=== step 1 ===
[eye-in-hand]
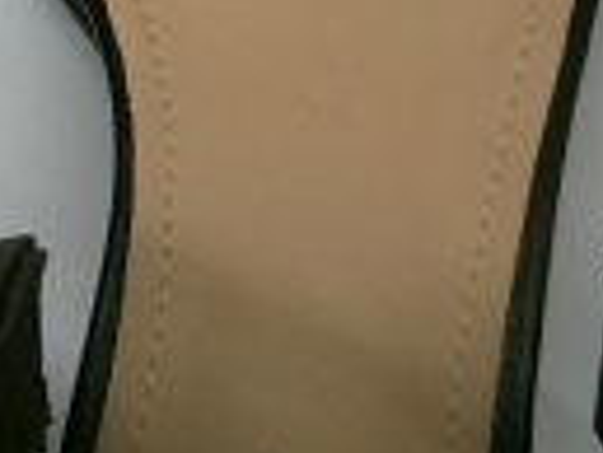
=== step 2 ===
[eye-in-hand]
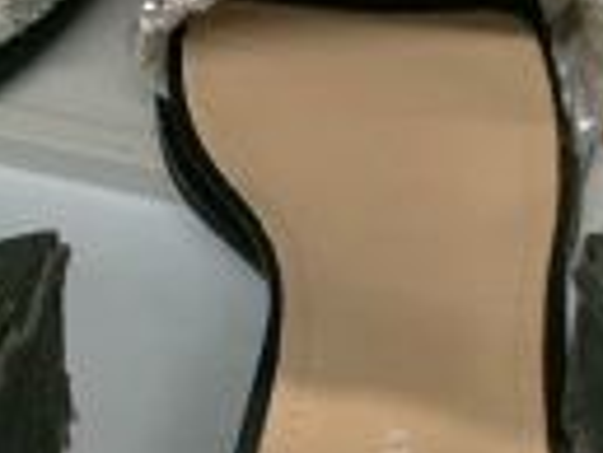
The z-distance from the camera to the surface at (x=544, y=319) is 16.5 cm.
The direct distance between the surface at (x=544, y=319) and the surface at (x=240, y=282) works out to 7.6 cm.
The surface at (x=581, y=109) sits 20.5 cm from the camera.
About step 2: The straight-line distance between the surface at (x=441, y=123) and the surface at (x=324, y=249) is 4.0 cm.
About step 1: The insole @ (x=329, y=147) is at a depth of 11.8 cm.
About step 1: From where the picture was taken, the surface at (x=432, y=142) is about 12.0 cm away.
